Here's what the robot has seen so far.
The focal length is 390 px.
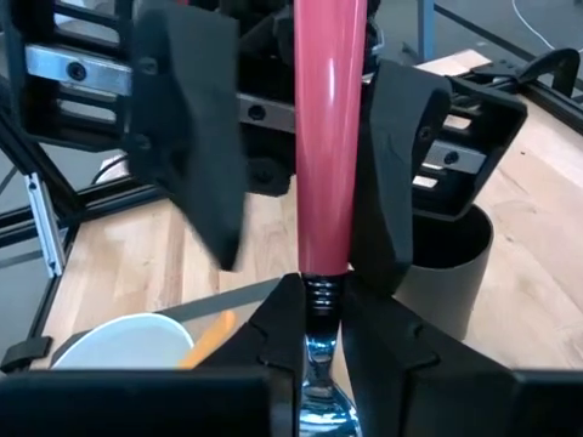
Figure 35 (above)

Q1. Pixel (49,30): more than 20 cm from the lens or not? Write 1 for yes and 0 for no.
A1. 0

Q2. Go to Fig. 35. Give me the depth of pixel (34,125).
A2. 13.8 cm

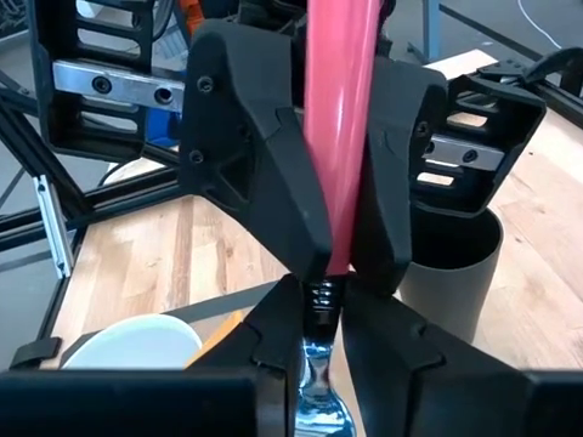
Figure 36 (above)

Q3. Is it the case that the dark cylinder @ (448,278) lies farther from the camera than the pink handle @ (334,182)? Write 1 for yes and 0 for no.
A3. 1

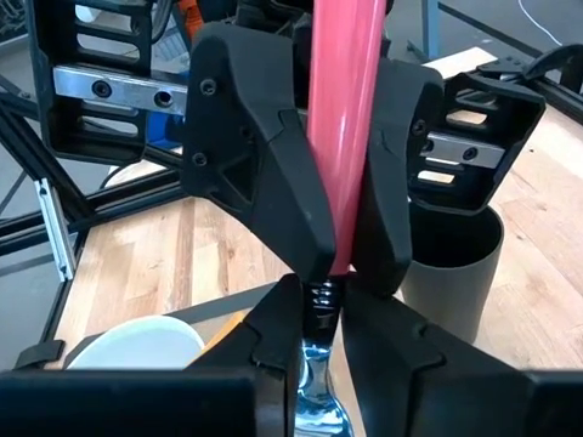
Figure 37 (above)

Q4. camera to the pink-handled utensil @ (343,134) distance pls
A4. 9.4 cm

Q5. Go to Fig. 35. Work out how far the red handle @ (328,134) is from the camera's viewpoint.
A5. 9.4 cm

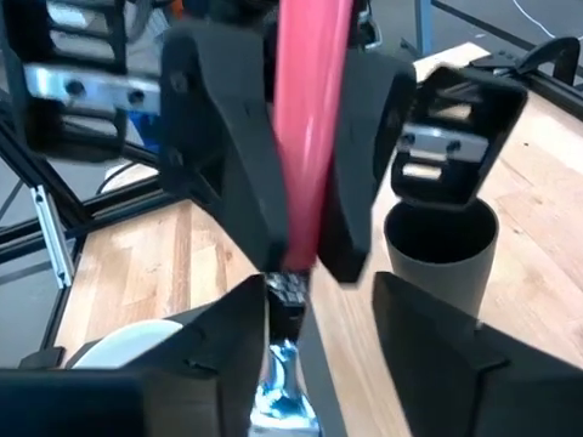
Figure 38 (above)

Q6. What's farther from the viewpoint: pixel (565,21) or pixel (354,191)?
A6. Pixel (565,21)

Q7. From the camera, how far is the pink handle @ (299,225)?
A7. 9.5 cm

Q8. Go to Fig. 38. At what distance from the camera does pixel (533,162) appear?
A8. 48.4 cm

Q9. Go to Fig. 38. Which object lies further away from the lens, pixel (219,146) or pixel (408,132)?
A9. Pixel (408,132)

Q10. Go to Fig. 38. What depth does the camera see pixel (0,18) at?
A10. 11.4 cm

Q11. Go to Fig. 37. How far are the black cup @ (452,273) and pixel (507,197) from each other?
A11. 25.5 cm

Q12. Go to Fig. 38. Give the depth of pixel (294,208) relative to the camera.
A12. 9.5 cm

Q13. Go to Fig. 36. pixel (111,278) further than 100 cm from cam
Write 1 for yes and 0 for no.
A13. 0

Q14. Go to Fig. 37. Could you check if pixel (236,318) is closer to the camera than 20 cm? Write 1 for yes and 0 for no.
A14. 0

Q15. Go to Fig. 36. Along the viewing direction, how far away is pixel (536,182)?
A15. 47.2 cm

